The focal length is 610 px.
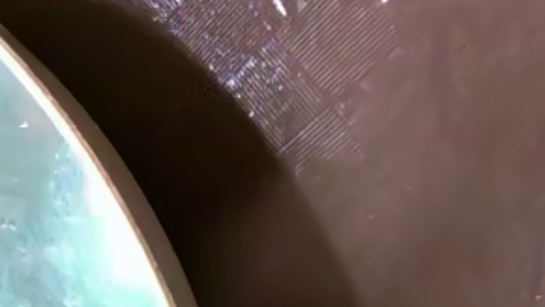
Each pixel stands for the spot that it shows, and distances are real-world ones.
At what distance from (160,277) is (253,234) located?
0.048 ft

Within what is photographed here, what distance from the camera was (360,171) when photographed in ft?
0.269

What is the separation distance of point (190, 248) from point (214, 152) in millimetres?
15

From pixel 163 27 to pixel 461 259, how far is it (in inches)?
2.05

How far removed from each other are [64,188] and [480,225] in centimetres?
6.0

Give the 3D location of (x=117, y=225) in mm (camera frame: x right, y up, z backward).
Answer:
(-23, -11, -90)

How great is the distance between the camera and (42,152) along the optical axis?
93 mm

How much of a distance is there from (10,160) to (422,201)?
0.210 feet

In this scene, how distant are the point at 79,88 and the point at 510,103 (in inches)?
2.41

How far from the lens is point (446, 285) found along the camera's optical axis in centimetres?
8.0

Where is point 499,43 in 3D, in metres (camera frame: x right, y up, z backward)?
(0.027, 0.013, -0.076)

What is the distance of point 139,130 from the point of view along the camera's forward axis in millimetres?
92

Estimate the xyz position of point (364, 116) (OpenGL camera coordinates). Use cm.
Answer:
(1.2, 0.5, -8.1)

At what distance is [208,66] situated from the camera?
0.088 m

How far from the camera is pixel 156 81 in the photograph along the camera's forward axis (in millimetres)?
90

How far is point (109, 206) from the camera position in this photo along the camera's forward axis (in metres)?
0.089

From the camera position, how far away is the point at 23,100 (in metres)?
0.093

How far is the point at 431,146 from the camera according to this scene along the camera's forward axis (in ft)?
0.259
